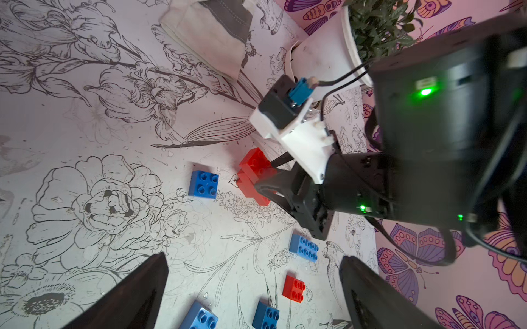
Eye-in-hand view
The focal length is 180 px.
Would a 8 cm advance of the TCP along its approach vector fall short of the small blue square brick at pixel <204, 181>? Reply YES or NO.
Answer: YES
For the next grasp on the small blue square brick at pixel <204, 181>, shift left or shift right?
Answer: Left
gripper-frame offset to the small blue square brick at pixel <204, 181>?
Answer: 6.7 cm left / 4.2 cm down / 14.3 cm forward
